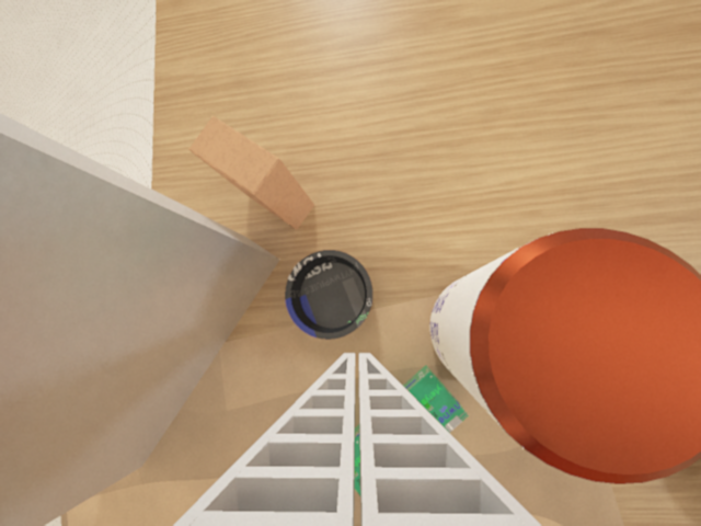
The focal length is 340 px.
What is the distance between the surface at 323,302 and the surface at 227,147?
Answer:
107 mm
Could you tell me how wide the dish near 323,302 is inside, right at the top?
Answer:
47 mm
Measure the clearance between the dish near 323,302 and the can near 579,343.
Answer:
36 mm
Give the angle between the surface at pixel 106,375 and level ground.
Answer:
90°
